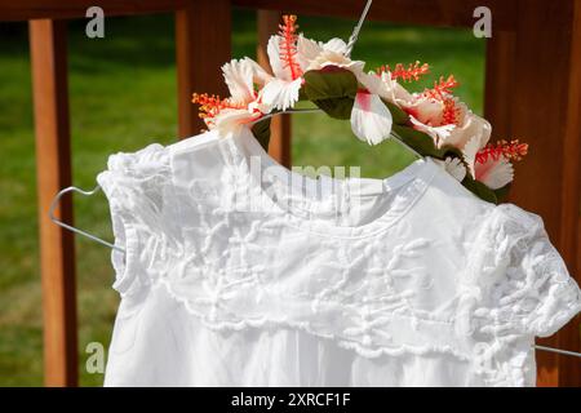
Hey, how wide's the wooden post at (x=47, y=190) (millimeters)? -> 35 millimeters
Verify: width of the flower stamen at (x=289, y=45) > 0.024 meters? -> no
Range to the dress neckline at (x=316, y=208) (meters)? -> 1.167 meters
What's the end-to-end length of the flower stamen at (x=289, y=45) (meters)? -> 0.045 meters
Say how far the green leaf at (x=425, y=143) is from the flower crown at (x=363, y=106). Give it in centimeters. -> 5.1 centimeters
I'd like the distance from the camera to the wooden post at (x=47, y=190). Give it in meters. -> 1.787 meters
